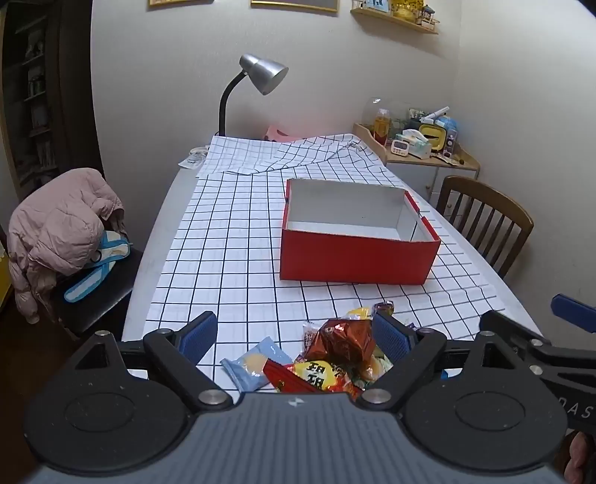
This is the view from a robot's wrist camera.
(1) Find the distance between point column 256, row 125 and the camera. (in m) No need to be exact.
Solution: Close to 1.21 metres.
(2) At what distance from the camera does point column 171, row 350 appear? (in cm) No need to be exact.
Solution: Roughly 8 centimetres from the viewpoint.
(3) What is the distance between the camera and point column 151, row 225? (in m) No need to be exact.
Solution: It's about 1.37 metres away.
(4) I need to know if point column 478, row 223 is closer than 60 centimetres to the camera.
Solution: No
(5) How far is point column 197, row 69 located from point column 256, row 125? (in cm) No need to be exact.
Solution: roughly 39 centimetres
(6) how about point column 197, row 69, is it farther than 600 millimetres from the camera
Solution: Yes
